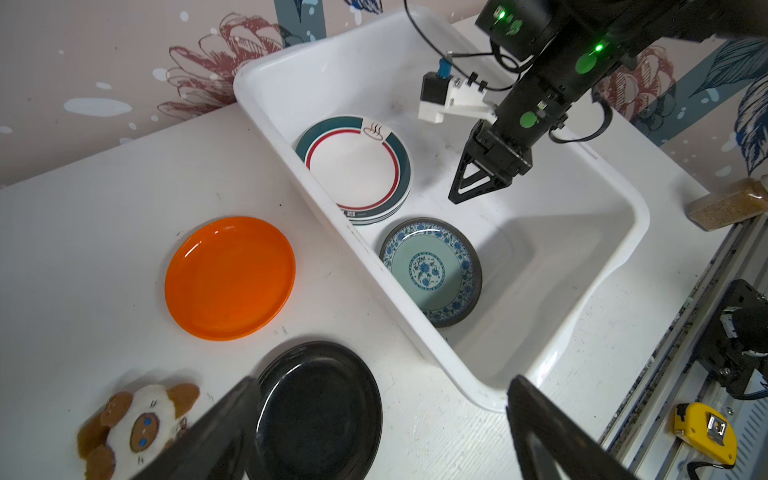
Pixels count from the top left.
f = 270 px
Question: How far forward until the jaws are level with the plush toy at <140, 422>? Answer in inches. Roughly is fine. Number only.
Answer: 4

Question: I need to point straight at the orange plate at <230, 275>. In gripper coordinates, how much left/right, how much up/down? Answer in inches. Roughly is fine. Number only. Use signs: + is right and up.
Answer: [-8, -5]

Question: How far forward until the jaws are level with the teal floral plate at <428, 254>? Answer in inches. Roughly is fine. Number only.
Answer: 11

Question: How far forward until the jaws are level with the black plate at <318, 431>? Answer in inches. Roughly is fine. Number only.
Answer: 5

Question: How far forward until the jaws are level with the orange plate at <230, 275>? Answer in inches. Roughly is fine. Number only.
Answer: 9

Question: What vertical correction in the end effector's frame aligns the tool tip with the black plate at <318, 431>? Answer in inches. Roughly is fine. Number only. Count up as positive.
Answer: -9

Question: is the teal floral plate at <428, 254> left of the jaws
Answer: nope

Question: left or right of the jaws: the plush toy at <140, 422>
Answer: left

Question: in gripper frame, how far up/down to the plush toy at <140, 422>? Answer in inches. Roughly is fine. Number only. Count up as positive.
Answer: -7

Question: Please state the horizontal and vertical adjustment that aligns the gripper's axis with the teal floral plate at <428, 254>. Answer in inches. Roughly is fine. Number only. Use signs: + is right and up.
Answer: [3, -5]

